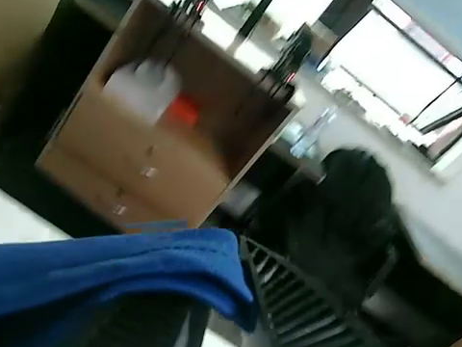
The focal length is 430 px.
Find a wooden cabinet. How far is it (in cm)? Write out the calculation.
Location: (163, 153)
Endpoints: (88, 76), (232, 186)
Size in the image = √((232 - 88)² + (186 - 76)²) = 181 px
Physical size ≈ 67.1 cm
Depth = focal length × physical size / size in the image = 430 × 67.1 / 181 = 159.4 cm
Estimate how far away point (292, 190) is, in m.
2.00
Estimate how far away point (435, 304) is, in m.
2.18
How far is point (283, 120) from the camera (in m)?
1.68
